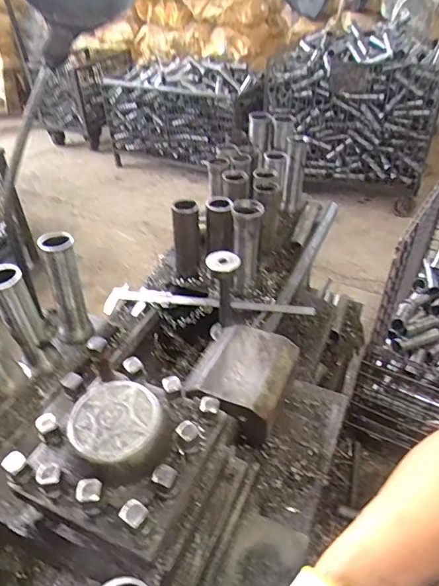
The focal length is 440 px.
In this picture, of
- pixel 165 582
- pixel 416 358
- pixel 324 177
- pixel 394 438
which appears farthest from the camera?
pixel 324 177

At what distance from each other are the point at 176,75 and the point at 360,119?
1.10 metres

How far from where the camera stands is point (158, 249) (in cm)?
239.5

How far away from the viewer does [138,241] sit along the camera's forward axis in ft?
8.04

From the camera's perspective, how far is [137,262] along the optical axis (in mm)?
2343

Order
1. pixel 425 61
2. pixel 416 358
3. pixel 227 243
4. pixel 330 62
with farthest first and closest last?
pixel 330 62 > pixel 425 61 > pixel 416 358 > pixel 227 243

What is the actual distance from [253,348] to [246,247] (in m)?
0.27

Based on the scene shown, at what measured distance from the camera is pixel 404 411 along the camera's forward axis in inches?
53.34

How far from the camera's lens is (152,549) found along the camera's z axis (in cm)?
35.8

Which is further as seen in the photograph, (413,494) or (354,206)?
(354,206)

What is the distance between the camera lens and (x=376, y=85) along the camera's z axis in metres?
1.97

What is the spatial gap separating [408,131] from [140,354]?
6.146 ft

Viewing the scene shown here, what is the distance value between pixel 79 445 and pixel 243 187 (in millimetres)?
697

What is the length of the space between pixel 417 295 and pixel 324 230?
80.6 centimetres

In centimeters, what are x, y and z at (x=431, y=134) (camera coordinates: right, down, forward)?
(95.2, -71.1, 199.5)

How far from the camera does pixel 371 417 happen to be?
1.39 meters

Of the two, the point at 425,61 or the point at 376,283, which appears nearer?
the point at 425,61

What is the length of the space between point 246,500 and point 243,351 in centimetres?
18.6

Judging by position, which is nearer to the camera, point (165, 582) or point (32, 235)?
point (165, 582)

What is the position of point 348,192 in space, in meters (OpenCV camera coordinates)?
(0.788, -0.618, 2.722)

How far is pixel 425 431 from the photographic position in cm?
134.5

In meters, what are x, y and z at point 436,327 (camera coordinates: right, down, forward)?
(0.793, 0.127, 1.621)

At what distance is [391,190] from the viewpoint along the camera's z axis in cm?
253.1
